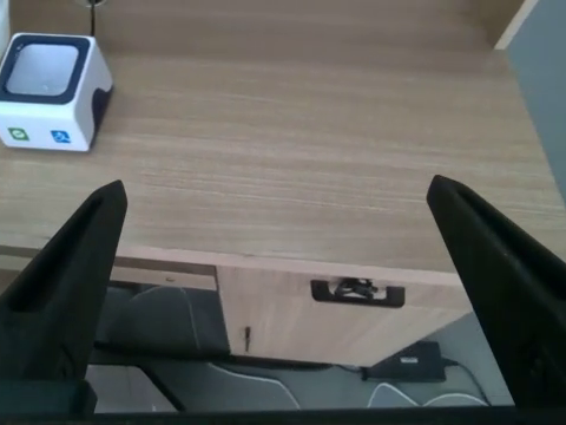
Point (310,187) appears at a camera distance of 37.9 cm.
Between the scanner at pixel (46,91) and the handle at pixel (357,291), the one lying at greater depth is the handle.
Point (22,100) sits 34.0 cm from the camera.
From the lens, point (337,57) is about 48.4 cm away.
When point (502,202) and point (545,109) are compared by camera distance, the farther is point (545,109).
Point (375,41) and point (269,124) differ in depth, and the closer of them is point (269,124).
